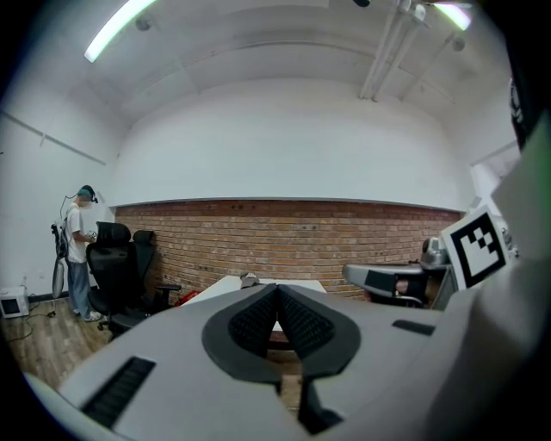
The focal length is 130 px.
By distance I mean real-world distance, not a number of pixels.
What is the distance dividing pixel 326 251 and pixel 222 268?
0.94m

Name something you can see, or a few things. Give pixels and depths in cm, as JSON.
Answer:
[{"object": "brick wall", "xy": [301, 242], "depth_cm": 107.2}]

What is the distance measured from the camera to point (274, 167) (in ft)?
3.32

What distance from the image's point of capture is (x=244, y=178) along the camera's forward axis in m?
1.02

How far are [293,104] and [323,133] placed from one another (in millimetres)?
483

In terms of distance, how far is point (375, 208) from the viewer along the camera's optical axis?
1.05 metres

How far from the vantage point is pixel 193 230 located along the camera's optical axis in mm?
1170

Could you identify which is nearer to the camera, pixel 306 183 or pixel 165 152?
pixel 306 183

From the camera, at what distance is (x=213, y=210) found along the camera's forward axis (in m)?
1.17

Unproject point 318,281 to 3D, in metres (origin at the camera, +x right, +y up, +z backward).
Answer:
(0.356, -0.509, -0.999)

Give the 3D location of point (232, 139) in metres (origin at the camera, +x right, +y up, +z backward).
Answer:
(-0.399, 0.756, -1.076)

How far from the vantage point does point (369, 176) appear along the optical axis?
0.94 metres

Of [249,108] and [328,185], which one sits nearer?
[328,185]

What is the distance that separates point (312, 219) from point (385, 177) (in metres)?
0.79

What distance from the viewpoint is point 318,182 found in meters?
0.97

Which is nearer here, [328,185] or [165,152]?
[328,185]

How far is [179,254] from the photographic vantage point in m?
1.16

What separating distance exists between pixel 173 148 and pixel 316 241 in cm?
181.0
